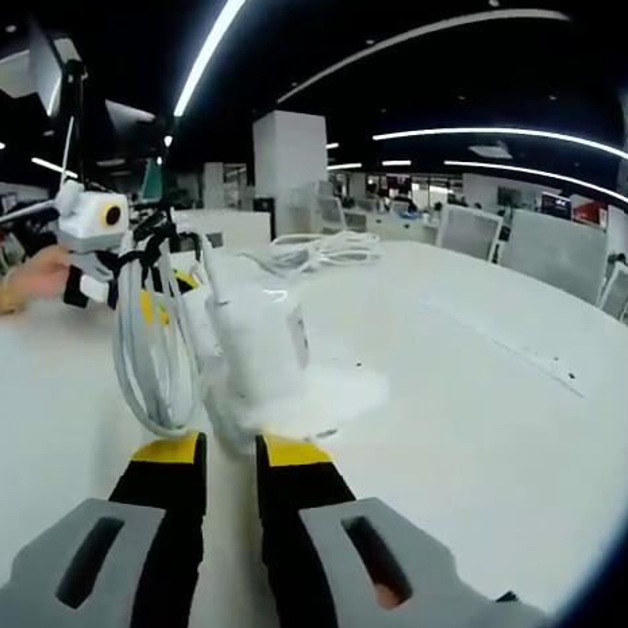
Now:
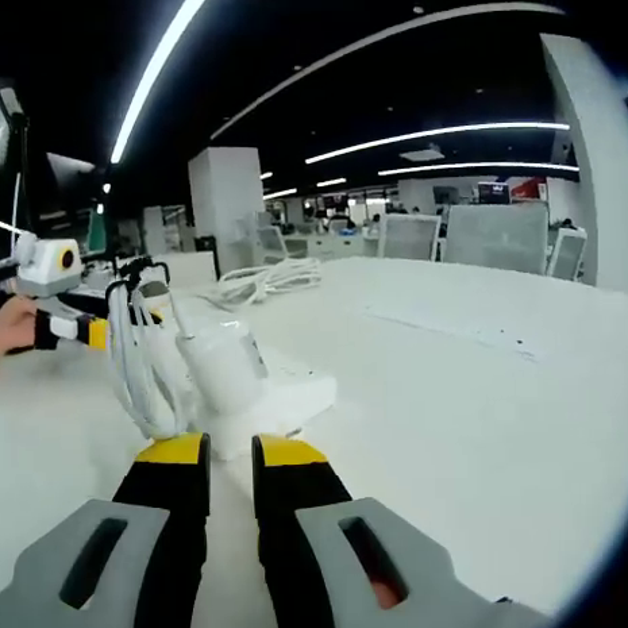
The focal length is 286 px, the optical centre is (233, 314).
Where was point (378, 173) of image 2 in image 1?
[444, 162]
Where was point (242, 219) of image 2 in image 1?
[303, 186]
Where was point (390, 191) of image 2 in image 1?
[454, 182]
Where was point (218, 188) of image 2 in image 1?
[281, 152]
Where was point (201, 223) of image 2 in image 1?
[262, 184]
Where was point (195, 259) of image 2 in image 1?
[250, 219]
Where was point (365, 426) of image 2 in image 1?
[404, 436]
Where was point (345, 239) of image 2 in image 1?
[404, 222]
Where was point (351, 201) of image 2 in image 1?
[415, 185]
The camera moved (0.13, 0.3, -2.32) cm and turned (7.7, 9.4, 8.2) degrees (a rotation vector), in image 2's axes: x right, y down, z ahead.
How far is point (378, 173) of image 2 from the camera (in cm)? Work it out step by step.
Match in image 1: (444, 162)
Lens distortion: too large to triangulate
Depth by eye ≈ 420.0 cm
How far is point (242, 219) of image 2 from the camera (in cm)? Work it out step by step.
Match in image 1: (303, 186)
Lens distortion: too large to triangulate
Depth by eye ≈ 451.0 cm
